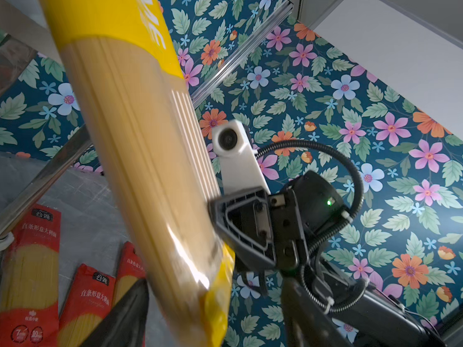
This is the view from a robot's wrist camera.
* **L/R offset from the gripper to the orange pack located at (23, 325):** left by 26.7 centimetres
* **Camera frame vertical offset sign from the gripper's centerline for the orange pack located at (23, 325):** down
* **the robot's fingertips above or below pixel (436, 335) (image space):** above
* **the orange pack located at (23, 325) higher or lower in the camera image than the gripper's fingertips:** lower
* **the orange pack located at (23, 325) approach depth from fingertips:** 11.0 centimetres
